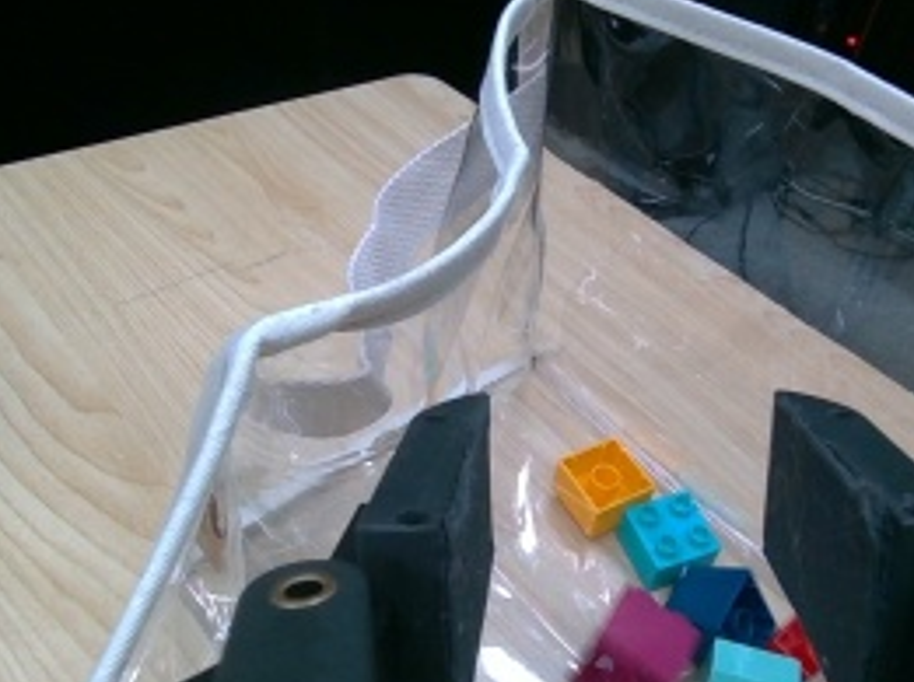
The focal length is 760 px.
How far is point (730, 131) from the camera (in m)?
0.251
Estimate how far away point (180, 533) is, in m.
0.099
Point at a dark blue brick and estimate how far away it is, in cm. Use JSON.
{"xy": [723, 606], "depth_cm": 28.6}
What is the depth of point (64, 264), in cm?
39.8
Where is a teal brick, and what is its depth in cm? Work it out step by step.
Pixel: (667, 540)
Edges: (627, 557), (704, 515)
Size in the image = √((704 - 627)² + (557 - 515)²) = 88 px
Real size ≈ 3.7 cm
Depth = focal length × real size / size in the image = 760 × 3.7 / 88 = 32.0 cm
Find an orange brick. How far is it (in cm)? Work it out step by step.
Pixel: (607, 487)
Edges: (568, 510), (631, 456)
Size in the image = √((631 - 568)² + (510 - 456)²) = 83 px
Real size ≈ 3.8 cm
Depth = focal length × real size / size in the image = 760 × 3.8 / 83 = 34.8 cm
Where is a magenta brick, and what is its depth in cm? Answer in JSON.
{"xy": [639, 652], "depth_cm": 26.8}
